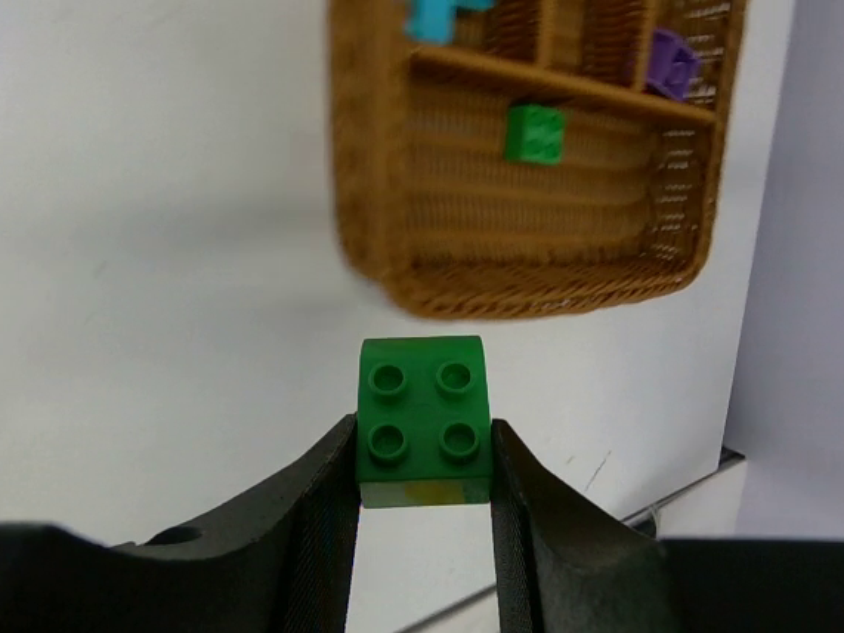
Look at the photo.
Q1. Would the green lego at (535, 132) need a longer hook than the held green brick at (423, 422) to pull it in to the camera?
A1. yes

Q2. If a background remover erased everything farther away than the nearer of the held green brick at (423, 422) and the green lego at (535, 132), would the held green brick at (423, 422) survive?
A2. yes

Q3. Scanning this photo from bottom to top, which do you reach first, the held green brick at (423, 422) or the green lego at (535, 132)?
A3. the held green brick

